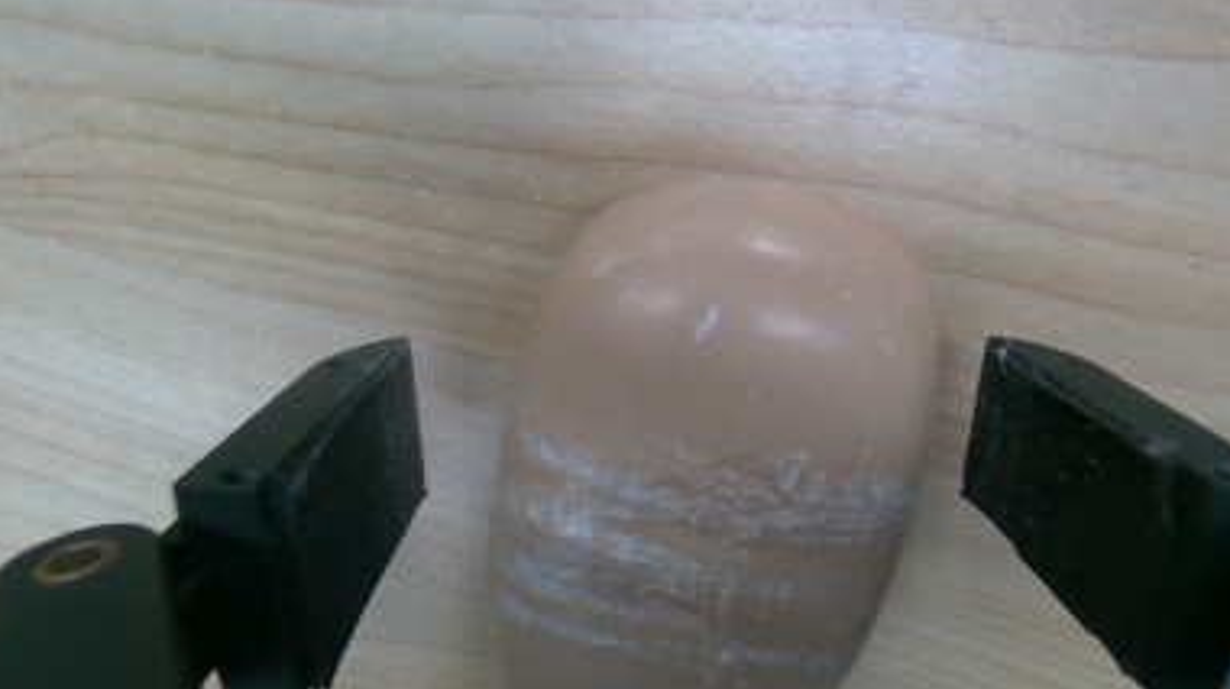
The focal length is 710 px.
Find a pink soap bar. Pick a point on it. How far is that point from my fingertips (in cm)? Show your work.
Where the fingertips would meet: pixel (711, 396), depth ~ 11.2 cm
Pink soap bar: pixel (723, 454), depth ~ 7.5 cm
Ahead = object depth - fingertip depth = 7.5 - 11.2 = -3.7 cm
Right of the fingertips ~ -0.2 cm
Down from the fingertips ~ 0.4 cm
Distance = sqrt(ahead**2 + right**2 + down**2) = sqrt((-3.7)**2 + (-0.2)**2 + 0.4**2) = 3.7 cm
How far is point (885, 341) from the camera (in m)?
0.076
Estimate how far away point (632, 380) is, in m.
0.075
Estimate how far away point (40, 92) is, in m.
0.100
